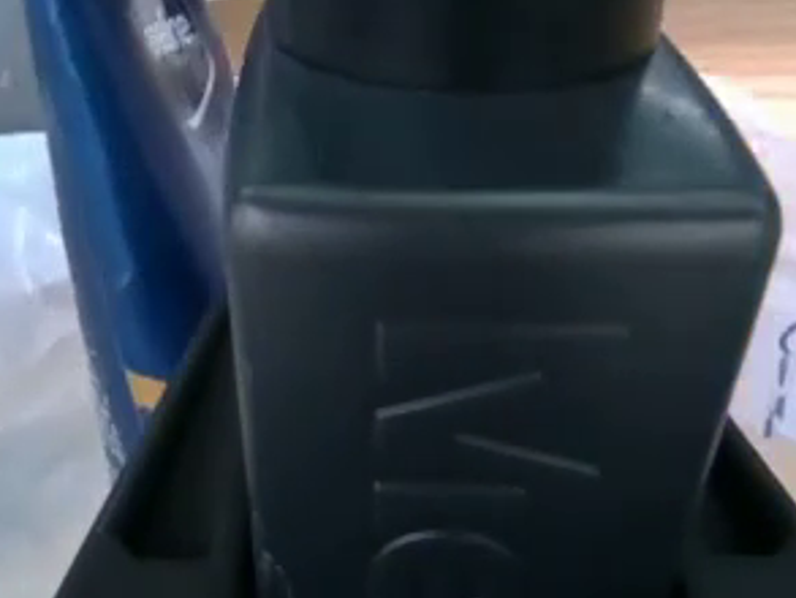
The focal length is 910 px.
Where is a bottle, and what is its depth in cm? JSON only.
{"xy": [503, 205], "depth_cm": 5.6}
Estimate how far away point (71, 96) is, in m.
0.126
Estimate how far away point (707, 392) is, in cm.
6.3
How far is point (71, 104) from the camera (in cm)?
12.7
